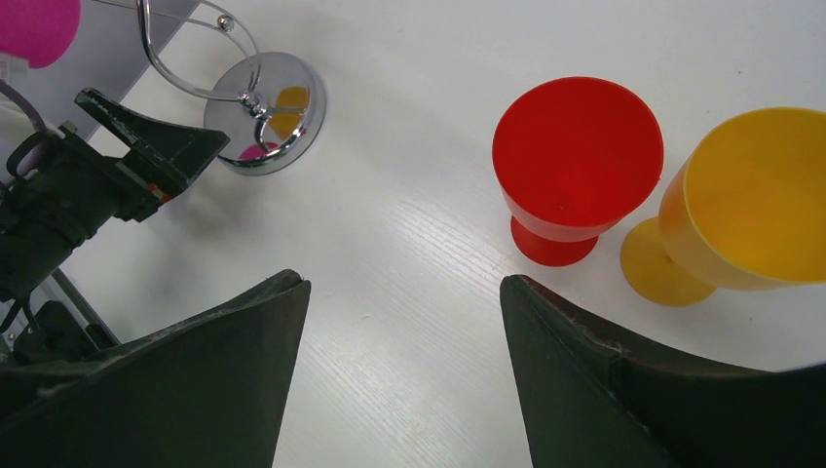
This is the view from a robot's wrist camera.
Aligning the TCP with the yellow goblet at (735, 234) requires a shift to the right.
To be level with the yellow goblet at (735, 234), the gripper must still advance 0.078 meters.
